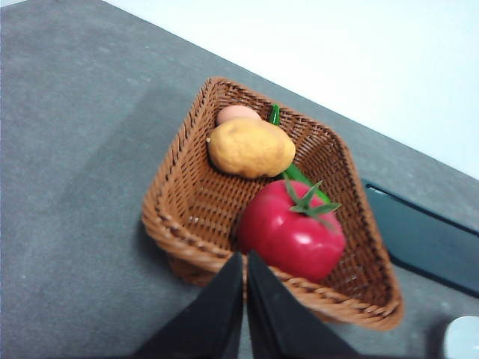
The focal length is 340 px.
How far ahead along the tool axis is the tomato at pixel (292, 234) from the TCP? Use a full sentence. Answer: Only counting the approach direction, the tomato at pixel (292, 234) is forward of the fingertip plane by 10.1cm.
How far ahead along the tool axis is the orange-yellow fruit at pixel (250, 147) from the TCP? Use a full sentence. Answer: Only counting the approach direction, the orange-yellow fruit at pixel (250, 147) is forward of the fingertip plane by 21.7cm.
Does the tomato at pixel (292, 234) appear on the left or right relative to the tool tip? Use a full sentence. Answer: In this image, the tomato at pixel (292, 234) sits on the gripper's right.
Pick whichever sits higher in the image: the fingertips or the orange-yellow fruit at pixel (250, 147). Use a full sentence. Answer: In the image, the orange-yellow fruit at pixel (250, 147) appears higher than the fingertips.
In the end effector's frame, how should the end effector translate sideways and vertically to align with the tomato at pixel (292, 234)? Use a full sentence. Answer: To center the tomato at pixel (292, 234) on the tool axis, the gripper moves 3.1cm to the right and 4.6cm down.
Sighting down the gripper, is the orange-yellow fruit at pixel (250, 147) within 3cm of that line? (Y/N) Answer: Y
